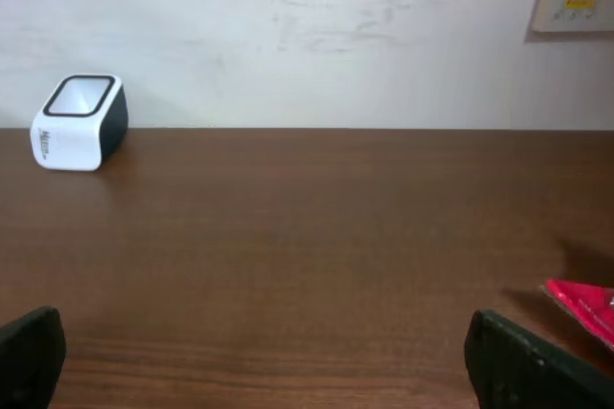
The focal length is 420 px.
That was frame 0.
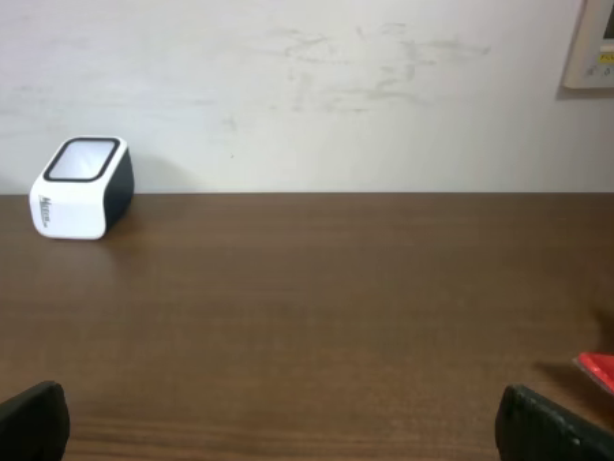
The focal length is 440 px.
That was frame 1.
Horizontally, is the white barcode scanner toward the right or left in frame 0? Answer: left
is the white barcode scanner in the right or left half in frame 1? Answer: left
